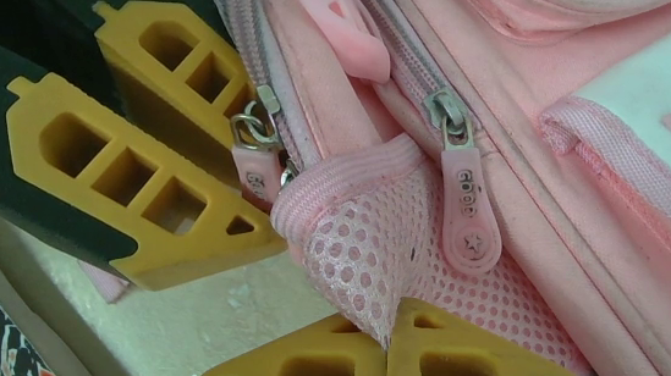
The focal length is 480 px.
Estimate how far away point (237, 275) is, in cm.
21.5
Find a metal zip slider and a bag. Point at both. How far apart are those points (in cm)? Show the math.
Metal zip slider: at (258, 148), depth ≈ 10.9 cm
Bag: at (416, 117), depth ≈ 13.3 cm
Difference in the image plane ≈ 3.8 cm
Depth difference = 13.3 - 10.9 = 2.4 cm
Straight-line distance = √(difference in the image plane² + depth difference²) = √(3.8² + 2.4²) = 4.5 cm
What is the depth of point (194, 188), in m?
0.11
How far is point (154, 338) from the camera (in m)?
0.21
